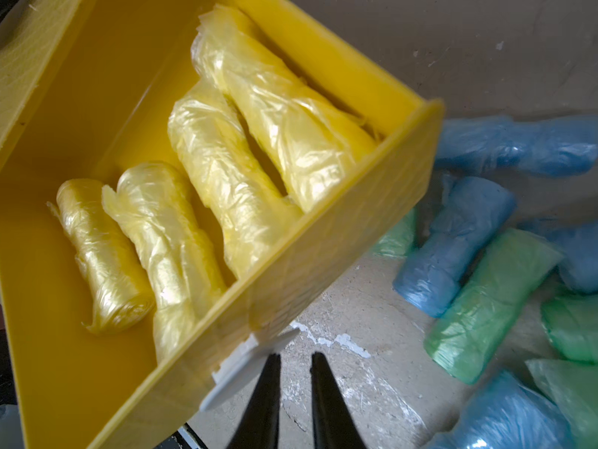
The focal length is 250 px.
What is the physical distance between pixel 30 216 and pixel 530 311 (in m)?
0.349

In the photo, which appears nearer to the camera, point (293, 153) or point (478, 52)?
point (293, 153)

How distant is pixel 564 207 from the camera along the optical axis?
19.3 cm

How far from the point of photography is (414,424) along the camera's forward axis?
0.691 ft

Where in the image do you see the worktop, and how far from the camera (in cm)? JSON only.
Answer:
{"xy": [363, 303], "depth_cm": 24.6}

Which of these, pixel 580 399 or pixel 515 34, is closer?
pixel 580 399

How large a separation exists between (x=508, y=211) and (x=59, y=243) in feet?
1.010

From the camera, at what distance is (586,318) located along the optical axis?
157 mm

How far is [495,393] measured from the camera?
170mm

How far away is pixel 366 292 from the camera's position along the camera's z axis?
0.247m

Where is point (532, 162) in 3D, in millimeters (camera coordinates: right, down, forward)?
(166, -41, 182)

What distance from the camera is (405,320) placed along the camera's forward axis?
0.747 feet

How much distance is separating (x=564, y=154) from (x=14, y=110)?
1.122ft

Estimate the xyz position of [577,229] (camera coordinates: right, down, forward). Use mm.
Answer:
(181, 3, 167)

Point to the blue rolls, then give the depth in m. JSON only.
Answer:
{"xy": [452, 240], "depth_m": 0.194}

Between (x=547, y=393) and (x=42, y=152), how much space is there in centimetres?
34.0

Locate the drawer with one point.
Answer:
(324,249)

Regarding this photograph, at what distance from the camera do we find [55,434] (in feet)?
0.339

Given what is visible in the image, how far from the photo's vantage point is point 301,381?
26.0cm

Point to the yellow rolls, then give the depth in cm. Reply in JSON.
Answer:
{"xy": [208, 175], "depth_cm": 10.8}

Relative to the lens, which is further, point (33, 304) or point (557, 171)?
point (557, 171)
